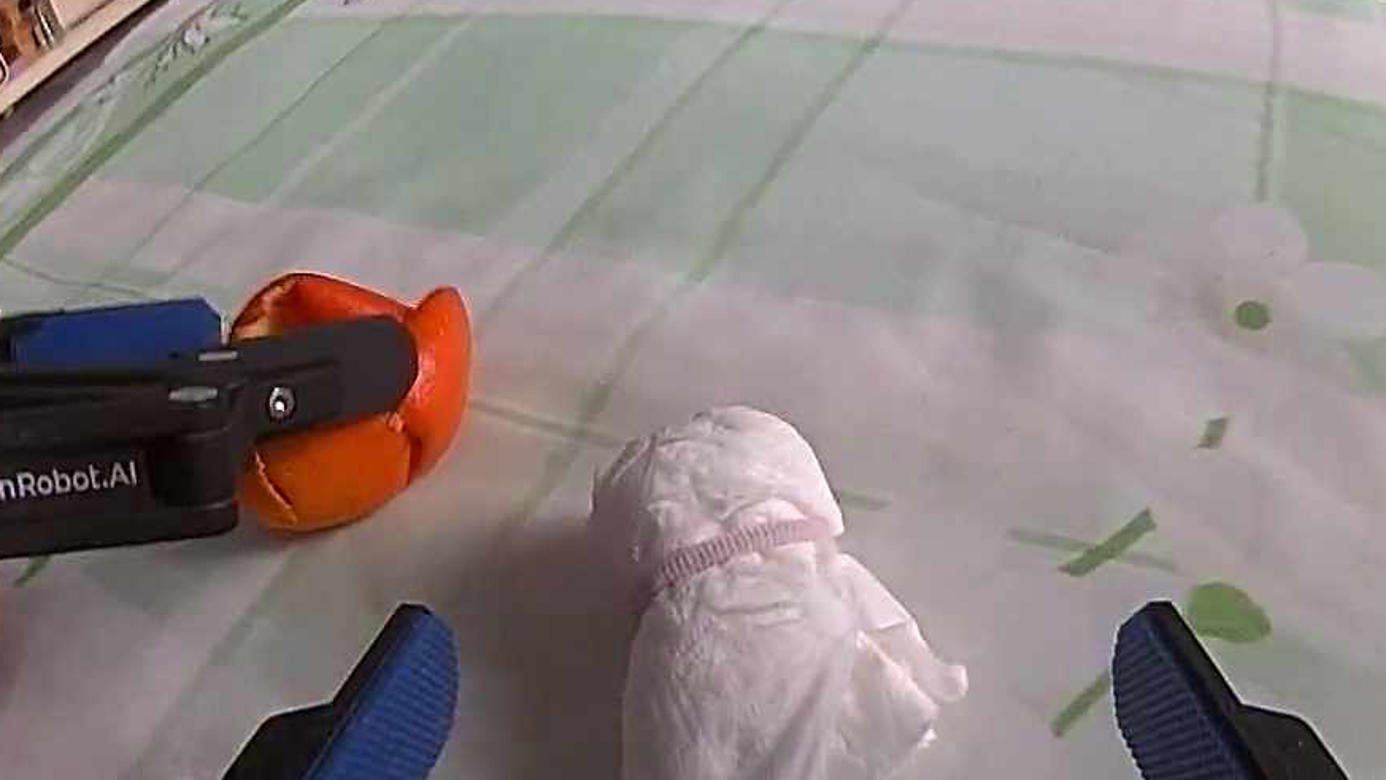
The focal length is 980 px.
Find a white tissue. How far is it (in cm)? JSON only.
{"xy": [786, 683], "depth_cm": 12.7}
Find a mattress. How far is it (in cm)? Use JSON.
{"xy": [1166, 218], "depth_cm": 22.8}
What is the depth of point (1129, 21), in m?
0.303
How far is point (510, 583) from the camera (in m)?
0.178
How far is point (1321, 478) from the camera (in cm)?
16.6
